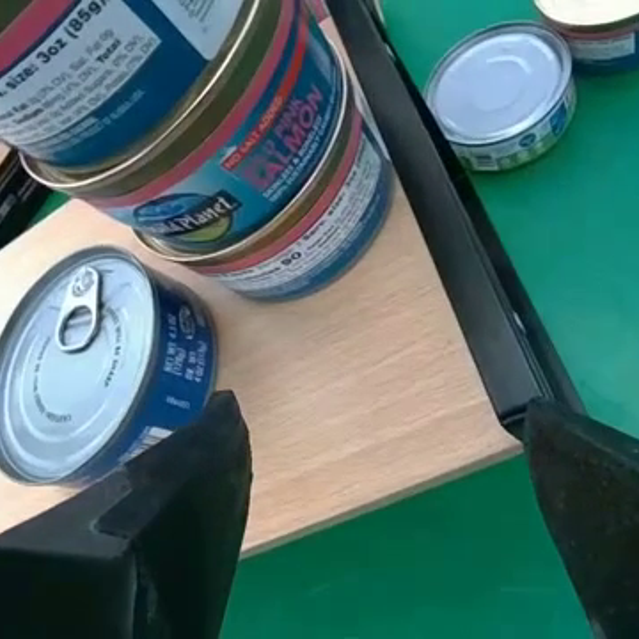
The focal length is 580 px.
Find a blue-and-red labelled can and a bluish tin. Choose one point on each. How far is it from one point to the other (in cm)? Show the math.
Blue-and-red labelled can: pixel (213, 180), depth ≈ 13.8 cm
Bluish tin: pixel (64, 73), depth ≈ 10.7 cm
Difference in the image plane ≈ 2.5 cm
Depth difference = 13.8 - 10.7 = 3.1 cm
Straight-line distance = √(difference in the image plane² + depth difference²) = √(2.5² + 3.1²) = 4.0 cm
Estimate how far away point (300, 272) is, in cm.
18.1
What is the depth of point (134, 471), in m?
0.075
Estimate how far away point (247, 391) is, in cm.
19.5
